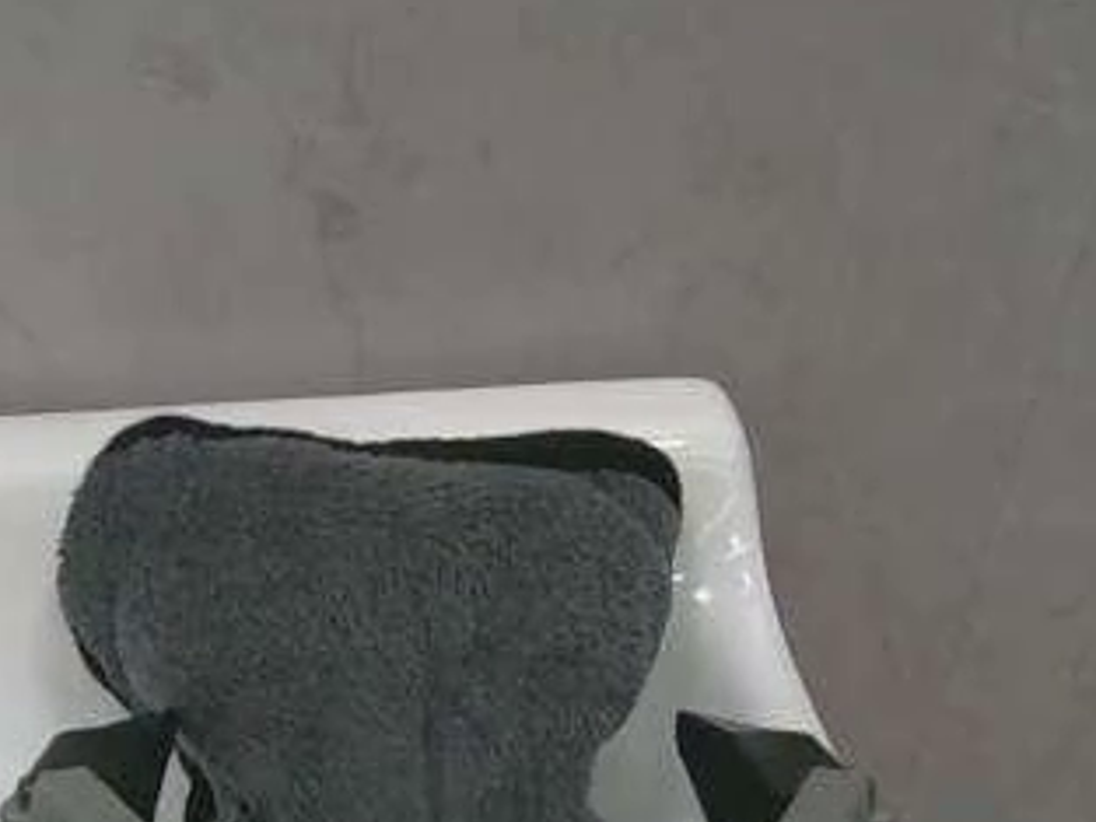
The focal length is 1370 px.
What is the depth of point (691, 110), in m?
0.245
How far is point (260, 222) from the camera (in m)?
0.247
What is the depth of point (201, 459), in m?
0.225
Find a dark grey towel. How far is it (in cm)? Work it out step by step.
Position in the image: (397, 638)
Opposite edges: (75, 636), (648, 659)
Span in the image = √((648 - 75)² + (659 - 636)²) = 573 px
Real span ≈ 9.1 cm
Depth = focal length × real span / span in the image = 1370 × 9.1 / 573 = 21.8 cm
